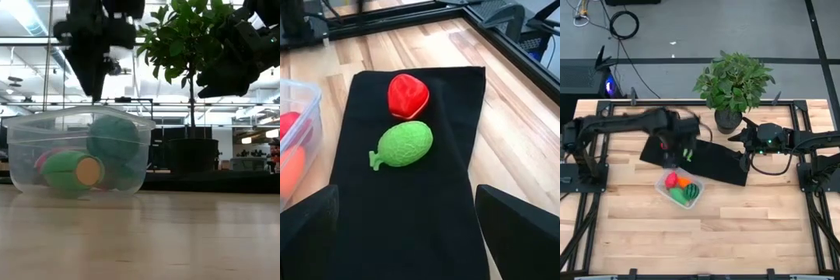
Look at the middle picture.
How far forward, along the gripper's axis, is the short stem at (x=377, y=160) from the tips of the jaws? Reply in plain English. Depth-wise, along the approach, the short stem at (x=377, y=160) lies in front of the fingers by 19.7 centimeters.
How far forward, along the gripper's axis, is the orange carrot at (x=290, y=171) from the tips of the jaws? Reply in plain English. Depth-wise, along the approach, the orange carrot at (x=290, y=171) lies in front of the fingers by 16.7 centimeters.
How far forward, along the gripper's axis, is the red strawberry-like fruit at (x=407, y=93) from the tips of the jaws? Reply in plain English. Depth-wise, along the approach, the red strawberry-like fruit at (x=407, y=93) lies in front of the fingers by 26.7 centimeters.
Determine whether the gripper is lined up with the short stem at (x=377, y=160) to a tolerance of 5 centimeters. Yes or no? No
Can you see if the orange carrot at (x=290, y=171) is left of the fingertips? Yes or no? Yes
